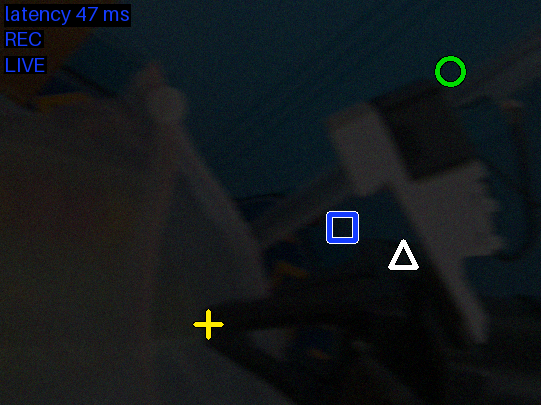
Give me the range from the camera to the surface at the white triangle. about 284mm
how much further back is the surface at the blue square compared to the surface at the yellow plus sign about 816mm
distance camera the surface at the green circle about 965mm
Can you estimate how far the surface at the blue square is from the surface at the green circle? about 321mm
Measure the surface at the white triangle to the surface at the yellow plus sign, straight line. about 98mm
